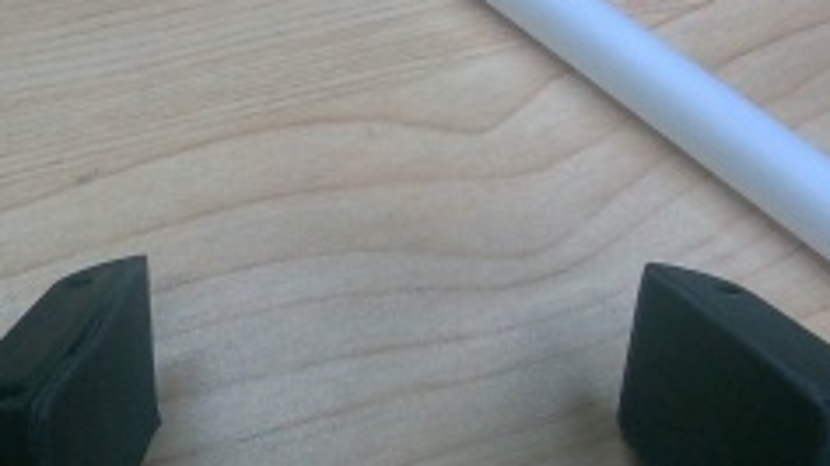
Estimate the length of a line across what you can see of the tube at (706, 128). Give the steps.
Actual size ≈ 1.3 cm
Opposite edges: (687, 155), (734, 90)
Size in pixels = √((734 - 687)² + (155 - 90)²) = 80 px
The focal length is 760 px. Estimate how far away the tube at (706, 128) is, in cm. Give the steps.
Distance = focal length · actual size / size in pixels = 760 · 1.3 / 80 = 12.3 cm
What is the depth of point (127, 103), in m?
0.130
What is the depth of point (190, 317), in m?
0.111
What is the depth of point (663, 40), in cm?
13.9
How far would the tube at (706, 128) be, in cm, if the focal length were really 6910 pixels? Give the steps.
Distance = focal length · actual size / size in pixels = 6910 · 1.3 / 80 = 112.3 cm
